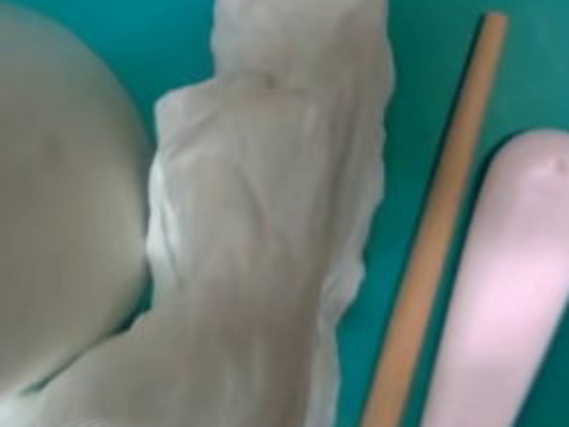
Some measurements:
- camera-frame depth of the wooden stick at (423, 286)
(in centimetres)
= 13.4
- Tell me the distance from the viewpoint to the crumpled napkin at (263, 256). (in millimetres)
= 117
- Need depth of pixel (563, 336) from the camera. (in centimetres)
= 13.1
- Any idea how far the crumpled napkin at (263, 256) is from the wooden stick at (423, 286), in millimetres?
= 34
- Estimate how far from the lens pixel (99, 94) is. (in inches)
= 5.2
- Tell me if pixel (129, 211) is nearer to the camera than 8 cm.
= no
